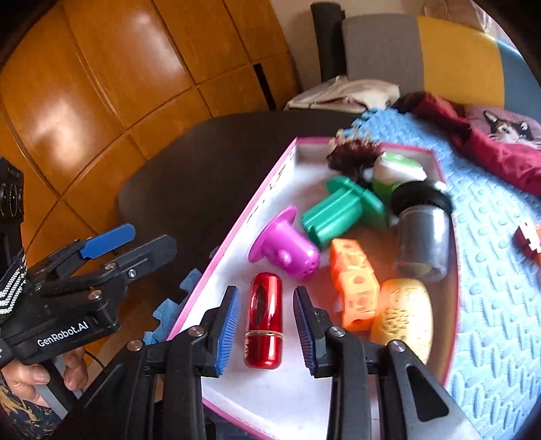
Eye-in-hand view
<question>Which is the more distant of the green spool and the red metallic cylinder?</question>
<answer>the green spool</answer>
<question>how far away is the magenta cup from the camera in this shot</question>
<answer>approx. 14.9 cm</answer>
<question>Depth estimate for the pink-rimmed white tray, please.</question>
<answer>approx. 11.7 cm</answer>
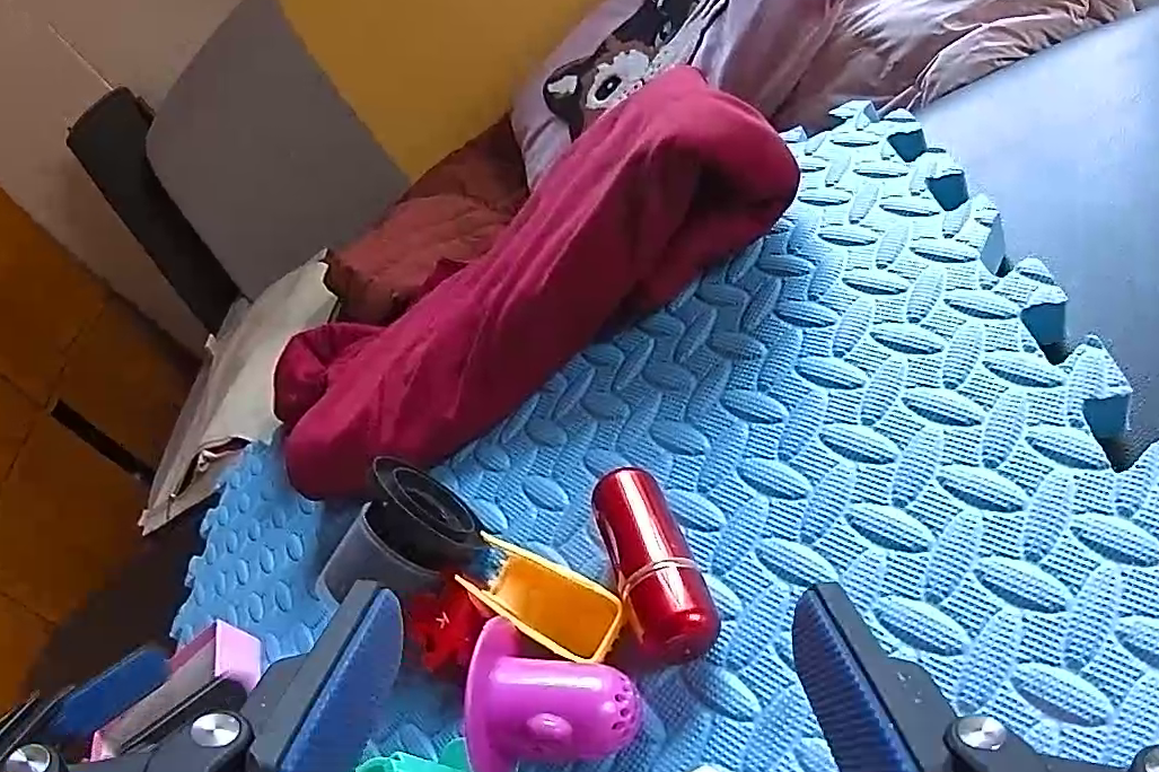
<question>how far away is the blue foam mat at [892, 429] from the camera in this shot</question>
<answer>approx. 21.9 cm</answer>
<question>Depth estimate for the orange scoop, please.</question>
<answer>approx. 23.0 cm</answer>
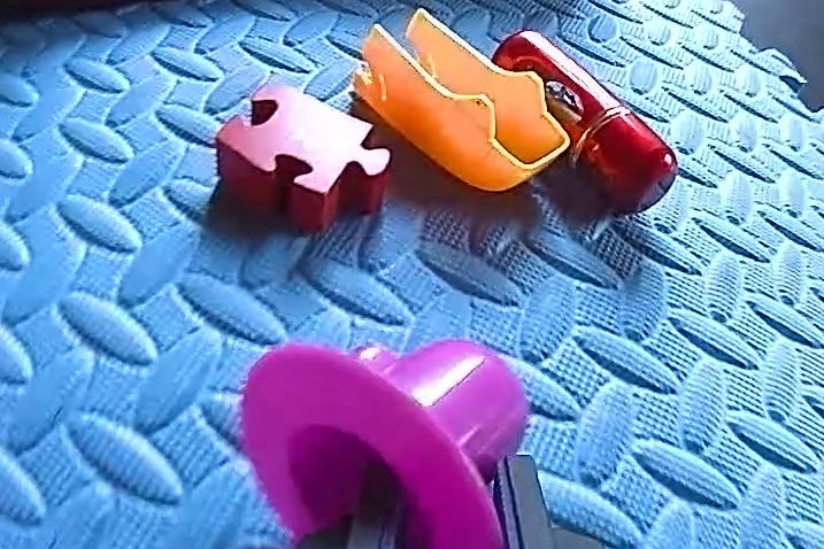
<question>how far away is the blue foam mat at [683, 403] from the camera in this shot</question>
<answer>approx. 17.8 cm</answer>
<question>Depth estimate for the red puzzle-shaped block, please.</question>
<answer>approx. 18.2 cm</answer>
